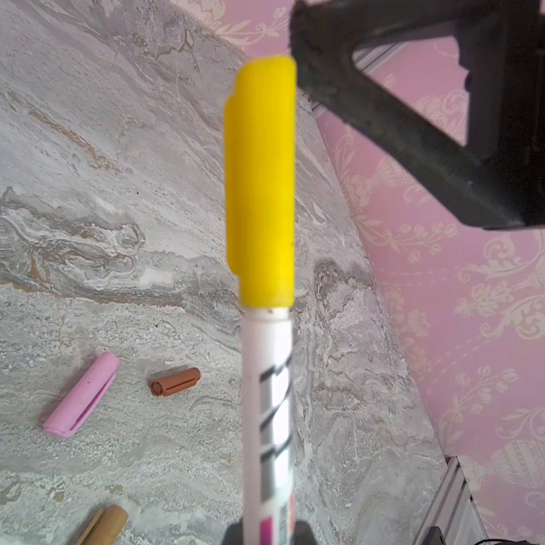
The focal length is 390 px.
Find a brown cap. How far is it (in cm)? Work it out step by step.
Pixel: (169, 385)
Endpoints: (151, 391), (200, 375)
Size in pixels = sqrt((200 - 151)^2 + (391 - 375)^2) = 52 px
Actual size ≈ 4.0 cm
Distance from the camera = focal length * actual size / size in pixels = 390 * 4.0 / 52 = 30.0 cm
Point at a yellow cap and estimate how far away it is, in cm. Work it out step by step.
Pixel: (262, 100)
Endpoints: (225, 181), (293, 182)
Size in pixels = sqrt((293 - 225)^2 + (182 - 181)^2) = 68 px
Actual size ≈ 1.3 cm
Distance from the camera = focal length * actual size / size in pixels = 390 * 1.3 / 68 = 7.5 cm
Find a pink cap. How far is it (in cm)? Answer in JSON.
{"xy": [73, 411], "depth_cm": 22.8}
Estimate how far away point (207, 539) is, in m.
0.279
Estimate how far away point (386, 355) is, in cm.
64.8
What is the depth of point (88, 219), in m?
0.292
